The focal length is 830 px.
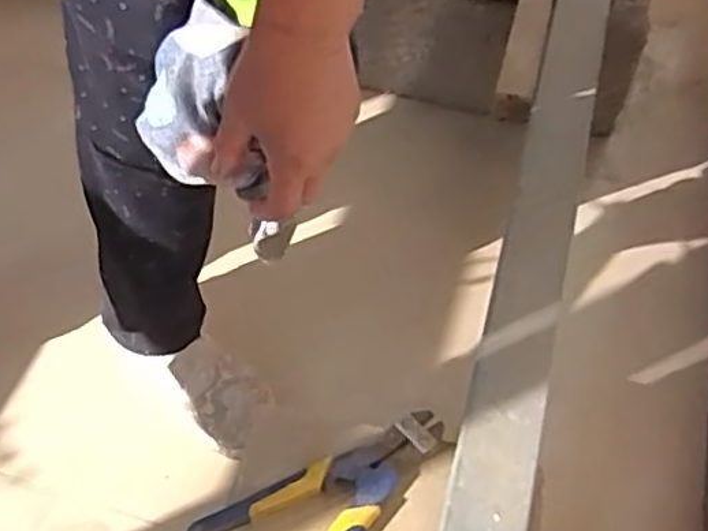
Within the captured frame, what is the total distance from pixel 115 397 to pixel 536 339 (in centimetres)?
44.5

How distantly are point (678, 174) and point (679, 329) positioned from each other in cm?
24.5

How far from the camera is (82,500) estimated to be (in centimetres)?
79.6

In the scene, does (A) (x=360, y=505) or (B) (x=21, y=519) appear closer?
(A) (x=360, y=505)

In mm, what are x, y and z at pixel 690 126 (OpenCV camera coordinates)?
(460, -191, 1181)

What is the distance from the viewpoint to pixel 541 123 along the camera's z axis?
0.825 metres

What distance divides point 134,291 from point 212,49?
1.139 feet

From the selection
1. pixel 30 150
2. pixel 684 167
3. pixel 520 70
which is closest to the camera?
pixel 520 70

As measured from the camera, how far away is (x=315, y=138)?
47.6 cm

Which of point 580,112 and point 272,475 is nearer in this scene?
point 272,475

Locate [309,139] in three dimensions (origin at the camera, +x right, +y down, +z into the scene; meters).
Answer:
(-0.026, -0.072, 0.475)

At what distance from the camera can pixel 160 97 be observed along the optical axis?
1.721ft

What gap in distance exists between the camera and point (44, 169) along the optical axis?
122.4 centimetres

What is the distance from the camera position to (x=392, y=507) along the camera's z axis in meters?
0.607

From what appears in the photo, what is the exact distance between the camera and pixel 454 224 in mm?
1076

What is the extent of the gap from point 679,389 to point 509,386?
0.370m

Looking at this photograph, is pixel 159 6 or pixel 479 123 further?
pixel 479 123

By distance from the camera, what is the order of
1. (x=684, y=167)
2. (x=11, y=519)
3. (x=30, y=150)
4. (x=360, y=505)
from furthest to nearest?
(x=30, y=150), (x=684, y=167), (x=11, y=519), (x=360, y=505)

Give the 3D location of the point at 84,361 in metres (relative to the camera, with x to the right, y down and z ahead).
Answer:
(-0.289, 0.102, 0.863)

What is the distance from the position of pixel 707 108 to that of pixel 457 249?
438 millimetres

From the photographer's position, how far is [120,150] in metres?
0.656

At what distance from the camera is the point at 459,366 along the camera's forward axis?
0.926m

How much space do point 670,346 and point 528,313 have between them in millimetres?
347
